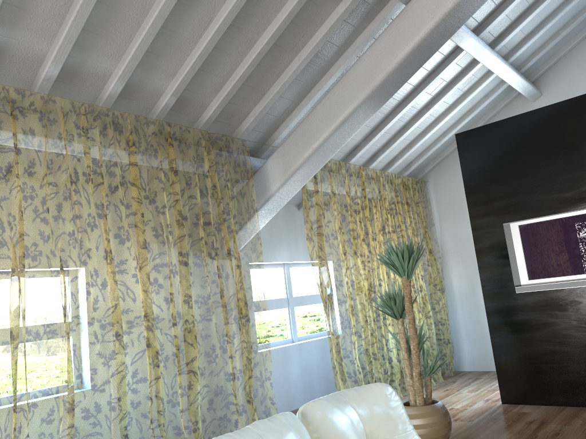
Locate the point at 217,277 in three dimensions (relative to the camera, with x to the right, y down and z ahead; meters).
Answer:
(-1.36, 1.04, 9.11)

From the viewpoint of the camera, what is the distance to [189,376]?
1148 centimetres

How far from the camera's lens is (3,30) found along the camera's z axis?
2.81m

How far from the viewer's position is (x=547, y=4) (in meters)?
5.05

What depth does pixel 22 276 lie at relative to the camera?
438 inches

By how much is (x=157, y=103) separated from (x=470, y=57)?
3.26 metres

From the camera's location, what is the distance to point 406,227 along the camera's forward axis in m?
13.4

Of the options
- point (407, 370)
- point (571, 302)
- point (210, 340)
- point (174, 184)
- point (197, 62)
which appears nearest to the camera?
point (197, 62)

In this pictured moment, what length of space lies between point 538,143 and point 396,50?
1765 millimetres

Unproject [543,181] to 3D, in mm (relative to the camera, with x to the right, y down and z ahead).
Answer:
(2236, -339, 4521)

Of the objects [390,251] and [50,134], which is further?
[50,134]

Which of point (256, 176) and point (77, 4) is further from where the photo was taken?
point (256, 176)

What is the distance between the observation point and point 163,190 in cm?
879

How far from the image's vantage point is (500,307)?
4.71 meters

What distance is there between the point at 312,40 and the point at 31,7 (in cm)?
197

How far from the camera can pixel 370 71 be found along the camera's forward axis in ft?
12.7

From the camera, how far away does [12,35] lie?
285 centimetres

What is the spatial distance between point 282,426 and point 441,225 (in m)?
5.71

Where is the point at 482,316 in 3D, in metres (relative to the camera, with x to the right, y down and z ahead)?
(2.41, 1.25, 6.48)

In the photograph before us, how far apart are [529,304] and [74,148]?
6.79 meters

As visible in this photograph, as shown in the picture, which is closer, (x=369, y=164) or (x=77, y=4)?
(x=77, y=4)

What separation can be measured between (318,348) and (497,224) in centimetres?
250

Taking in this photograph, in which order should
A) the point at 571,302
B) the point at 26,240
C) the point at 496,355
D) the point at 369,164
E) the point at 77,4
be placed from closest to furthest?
the point at 77,4
the point at 571,302
the point at 496,355
the point at 369,164
the point at 26,240
